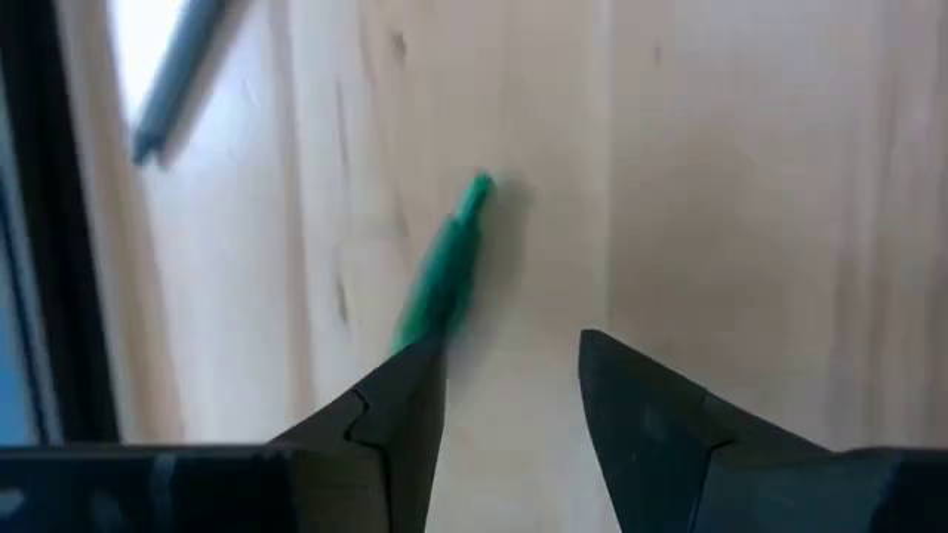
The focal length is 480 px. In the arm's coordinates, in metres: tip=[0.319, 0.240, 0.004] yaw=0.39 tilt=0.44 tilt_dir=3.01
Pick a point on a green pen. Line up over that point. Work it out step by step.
Green pen: at (439, 295)
Going straight down, the gripper lands at: (538, 337)
Gap right in the picture ~ -0.026 m
Gap up in the picture ~ 0.010 m
Picture right, in the arm's axes = (cos(yaw), sin(yaw)) = (cos(0.39), sin(0.39)) = (0.925, 0.380)
Picture up, in the arm's axes = (-sin(yaw), cos(yaw)) = (-0.380, 0.925)
Move = gap right * picture right + gap up * picture up = -0.026 * (0.925, 0.380) + 0.010 * (-0.380, 0.925) = (-0.028, -0.001) m
New position = tip + move = (0.319, 0.240) + (-0.028, -0.001) = (0.291, 0.239) m
Length of the move = sqrt((-0.028)**2 + (-0.001)**2) = 0.028 m
Lined up before the move (within 0.02 m)? 0.028 >= 0.02, so no
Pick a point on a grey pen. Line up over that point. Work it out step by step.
Grey pen: at (150, 128)
Going straight down, the gripper lands at: (538, 337)
Gap right in the picture ~ -0.129 m
Gap up in the picture ~ 0.060 m
Picture right, in the arm's axes = (cos(yaw), sin(yaw)) = (cos(0.39), sin(0.39)) = (0.925, 0.380)
Picture up, in the arm's axes = (-sin(yaw), cos(yaw)) = (-0.380, 0.925)
Move = gap right * picture right + gap up * picture up = -0.129 * (0.925, 0.380) + 0.060 * (-0.380, 0.925) = (-0.142, 0.006) m
New position = tip + move = (0.319, 0.240) + (-0.142, 0.006) = (0.177, 0.246) m
Length of the move = sqrt((-0.142)**2 + 0.006**2) = 0.142 m
Lined up before the move (within 0.02 m)? 0.142 >= 0.02, so no
